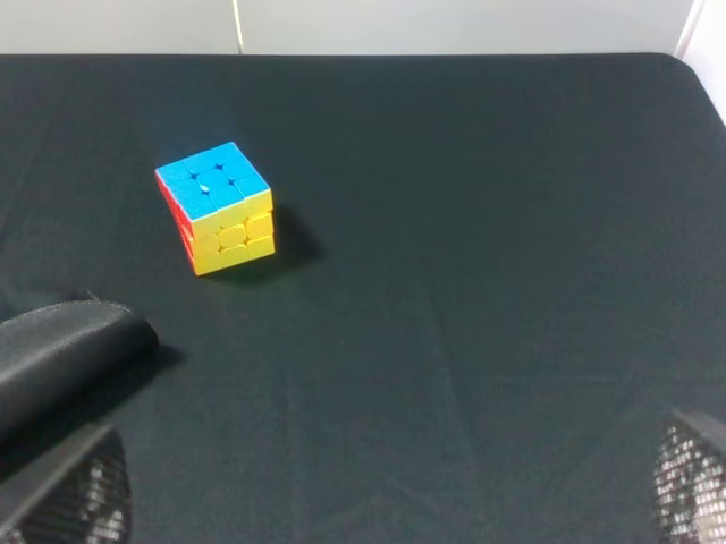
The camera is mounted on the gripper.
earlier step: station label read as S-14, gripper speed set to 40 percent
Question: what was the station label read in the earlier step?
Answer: S-14

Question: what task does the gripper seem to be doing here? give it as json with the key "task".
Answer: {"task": "probably reaching for the puzzle cube to pick it up"}

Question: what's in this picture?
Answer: a colorful puzzle cube sits on a dark cloth, with a black rounded object at the left and gripper fingers at the bottom corners.

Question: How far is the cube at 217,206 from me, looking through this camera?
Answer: 16.8 inches

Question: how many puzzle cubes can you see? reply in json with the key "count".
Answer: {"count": 1}

